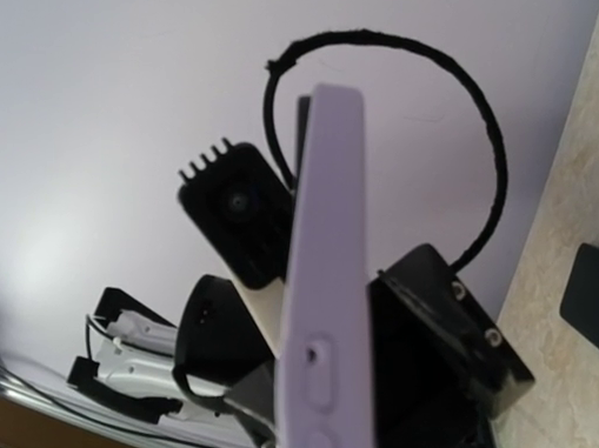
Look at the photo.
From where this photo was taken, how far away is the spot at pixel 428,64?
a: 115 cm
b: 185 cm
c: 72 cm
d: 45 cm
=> c
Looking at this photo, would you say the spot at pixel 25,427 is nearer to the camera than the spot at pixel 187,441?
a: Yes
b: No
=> b
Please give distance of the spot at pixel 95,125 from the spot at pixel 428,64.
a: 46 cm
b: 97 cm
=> a
